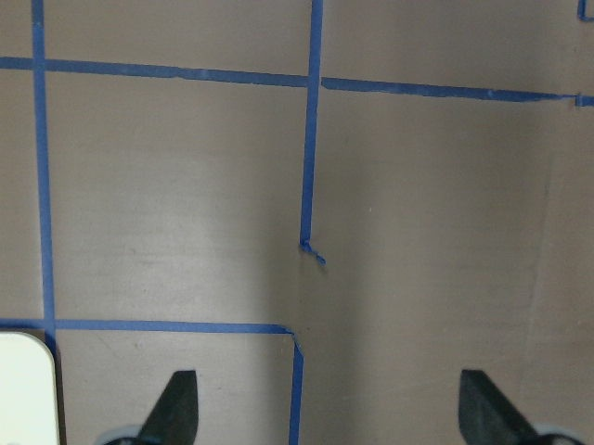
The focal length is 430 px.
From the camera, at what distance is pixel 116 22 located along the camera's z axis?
1.226ft

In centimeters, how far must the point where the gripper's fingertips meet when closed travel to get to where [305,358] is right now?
28.3

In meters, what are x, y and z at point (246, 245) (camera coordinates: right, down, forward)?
(-0.050, 0.020, 0.411)

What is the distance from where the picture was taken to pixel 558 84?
0.409m

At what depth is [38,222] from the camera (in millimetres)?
394

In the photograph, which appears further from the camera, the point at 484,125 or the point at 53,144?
the point at 484,125

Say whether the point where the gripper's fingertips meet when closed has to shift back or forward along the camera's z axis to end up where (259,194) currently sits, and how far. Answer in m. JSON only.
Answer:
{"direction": "forward", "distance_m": 0.244}

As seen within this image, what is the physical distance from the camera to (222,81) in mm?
388

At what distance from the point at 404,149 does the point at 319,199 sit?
93 mm

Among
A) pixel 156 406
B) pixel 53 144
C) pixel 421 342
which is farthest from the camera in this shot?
pixel 421 342

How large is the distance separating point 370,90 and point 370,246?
147mm

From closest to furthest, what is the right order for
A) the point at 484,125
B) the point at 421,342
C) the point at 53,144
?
the point at 53,144 < the point at 484,125 < the point at 421,342

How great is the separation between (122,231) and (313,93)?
21.8 cm

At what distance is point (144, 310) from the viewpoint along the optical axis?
0.414 m

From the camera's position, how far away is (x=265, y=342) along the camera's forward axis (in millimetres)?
427

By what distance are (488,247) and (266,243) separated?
0.220 m

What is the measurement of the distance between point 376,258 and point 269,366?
0.152 metres

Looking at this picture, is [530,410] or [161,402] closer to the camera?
[161,402]

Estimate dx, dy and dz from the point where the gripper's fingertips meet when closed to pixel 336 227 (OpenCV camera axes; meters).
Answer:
(0.023, -0.054, 0.254)

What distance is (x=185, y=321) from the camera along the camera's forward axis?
41.8cm

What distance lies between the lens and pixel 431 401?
449 millimetres

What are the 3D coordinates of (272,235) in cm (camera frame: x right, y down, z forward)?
(-2.6, 1.0, 41.1)

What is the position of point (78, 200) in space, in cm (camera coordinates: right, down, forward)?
(-20.2, -2.2, 39.4)

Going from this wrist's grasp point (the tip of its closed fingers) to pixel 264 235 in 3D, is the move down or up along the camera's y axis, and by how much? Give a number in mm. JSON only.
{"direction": "up", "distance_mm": 46}

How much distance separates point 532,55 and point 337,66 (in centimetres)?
18.5

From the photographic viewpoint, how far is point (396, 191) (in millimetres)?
413

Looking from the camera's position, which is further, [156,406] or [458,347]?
[458,347]
